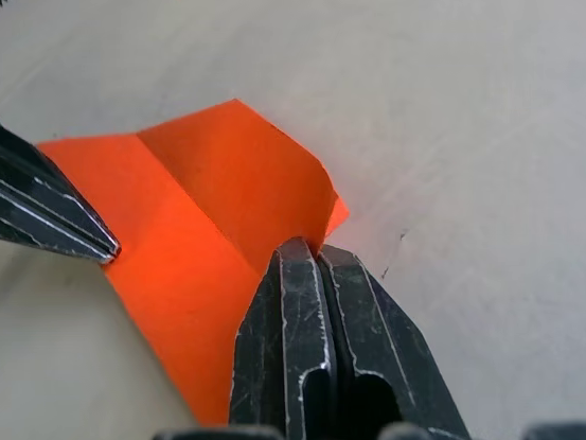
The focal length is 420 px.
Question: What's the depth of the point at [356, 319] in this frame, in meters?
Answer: Its depth is about 0.066 meters.

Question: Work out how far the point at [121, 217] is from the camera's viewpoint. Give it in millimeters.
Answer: Maybe 139 millimeters.

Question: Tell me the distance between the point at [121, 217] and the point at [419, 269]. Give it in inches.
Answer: Around 3.8 inches.

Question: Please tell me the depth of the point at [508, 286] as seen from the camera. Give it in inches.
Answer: Somewhere near 3.8 inches.

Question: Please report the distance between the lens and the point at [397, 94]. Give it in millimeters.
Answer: The camera is 131 millimeters from the point at [397, 94].

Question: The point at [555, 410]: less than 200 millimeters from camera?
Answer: Yes.

